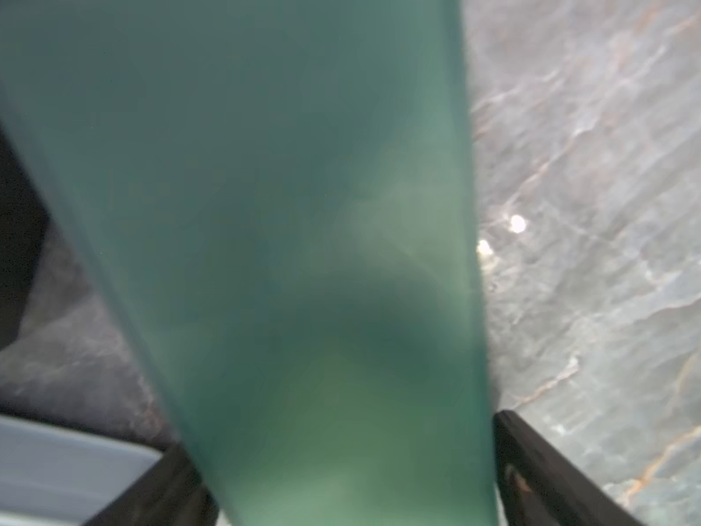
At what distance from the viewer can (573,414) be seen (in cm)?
9.9

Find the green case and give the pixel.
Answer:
(297, 228)

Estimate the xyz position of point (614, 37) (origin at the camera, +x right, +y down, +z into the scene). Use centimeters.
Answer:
(5.8, -4.6, 6.3)

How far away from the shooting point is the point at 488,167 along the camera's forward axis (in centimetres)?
7.2

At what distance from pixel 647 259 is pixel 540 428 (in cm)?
6.0

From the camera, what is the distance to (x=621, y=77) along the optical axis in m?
0.066

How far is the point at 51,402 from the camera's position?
9.7 cm

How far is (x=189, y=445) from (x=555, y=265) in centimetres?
10.7

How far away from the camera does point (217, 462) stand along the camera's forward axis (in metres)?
0.077

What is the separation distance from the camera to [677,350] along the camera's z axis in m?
0.091

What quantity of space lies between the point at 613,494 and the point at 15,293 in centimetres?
20.9

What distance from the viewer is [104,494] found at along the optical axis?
0.089 meters

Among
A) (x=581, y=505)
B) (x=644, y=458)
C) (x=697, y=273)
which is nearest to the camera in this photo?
(x=581, y=505)

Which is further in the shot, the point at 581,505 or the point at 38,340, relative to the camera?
the point at 38,340

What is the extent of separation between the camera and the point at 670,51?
0.064m

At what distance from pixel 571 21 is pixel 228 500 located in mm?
135

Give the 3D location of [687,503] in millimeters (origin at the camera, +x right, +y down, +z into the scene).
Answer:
(135, 90, 116)

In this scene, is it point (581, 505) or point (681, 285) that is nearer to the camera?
point (581, 505)
